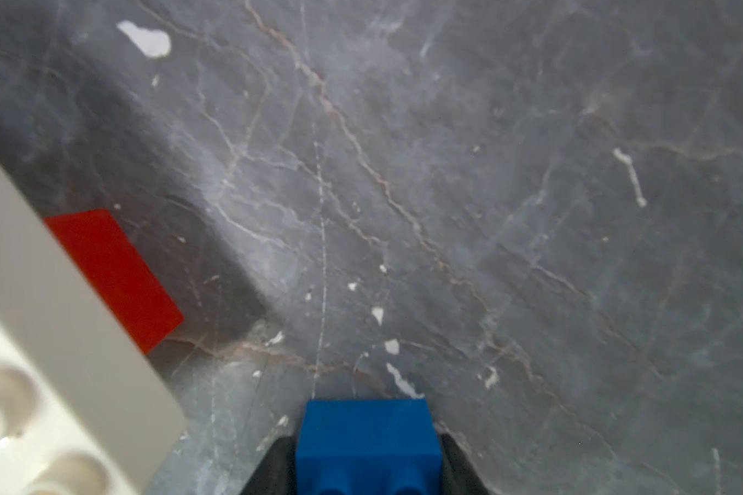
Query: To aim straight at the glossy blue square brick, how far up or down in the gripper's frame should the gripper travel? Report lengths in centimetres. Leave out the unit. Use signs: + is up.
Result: +1.4
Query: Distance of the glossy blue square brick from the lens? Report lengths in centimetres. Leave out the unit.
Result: 8.2
